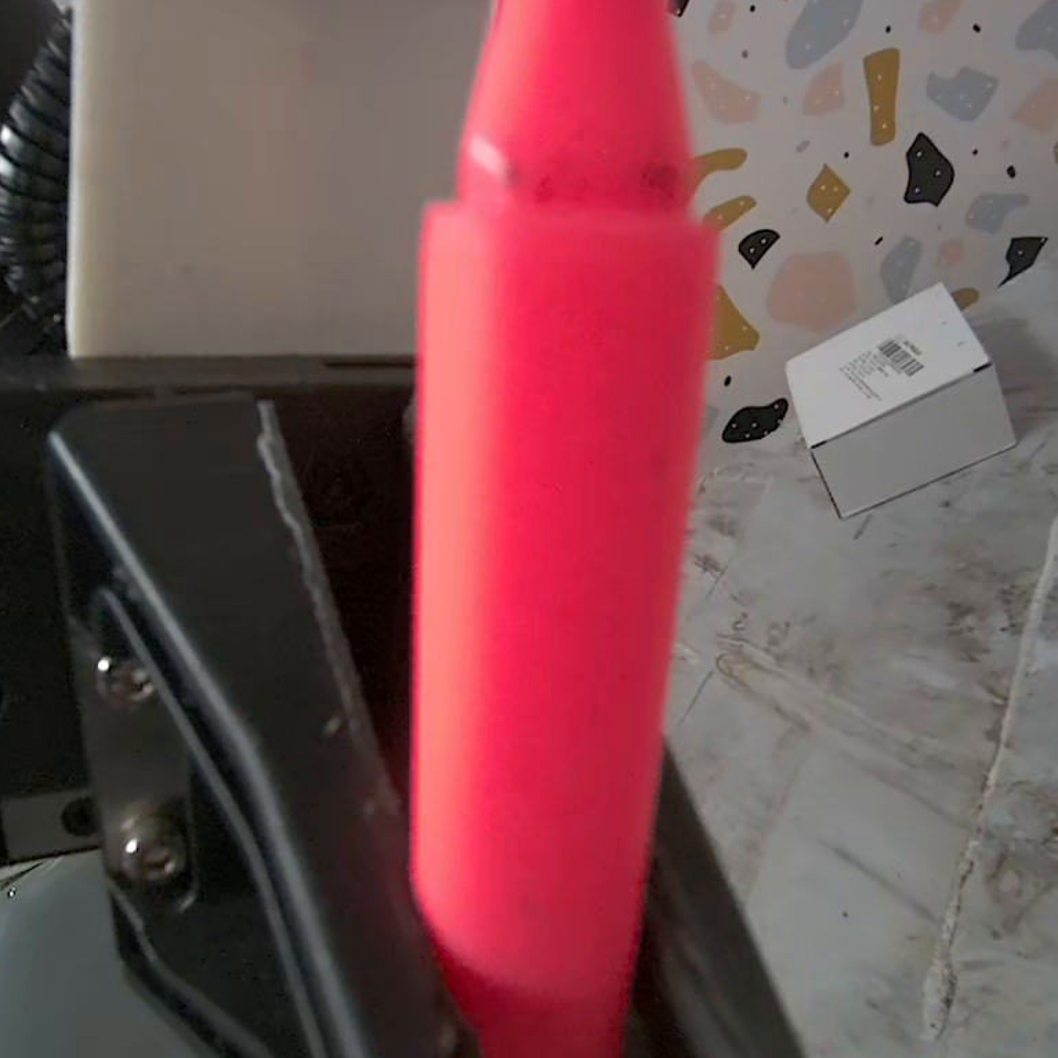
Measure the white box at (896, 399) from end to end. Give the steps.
Physical size ≈ 9.6 cm
Edge pixels: (862, 323), (934, 481)
Apparent size = sqrt((934 - 862)^2 + (481 - 323)^2) = 174 px
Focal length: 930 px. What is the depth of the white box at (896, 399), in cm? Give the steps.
Depth = focal length * physical size / apparent size = 930 * 9.6 / 174 = 51.3 cm
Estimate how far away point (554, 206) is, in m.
0.048
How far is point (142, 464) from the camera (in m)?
0.088
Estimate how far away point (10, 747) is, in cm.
11.4
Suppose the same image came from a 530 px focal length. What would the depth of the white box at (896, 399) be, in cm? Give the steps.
Depth = focal length * physical size / apparent size = 530 * 9.6 / 174 = 29.2 cm
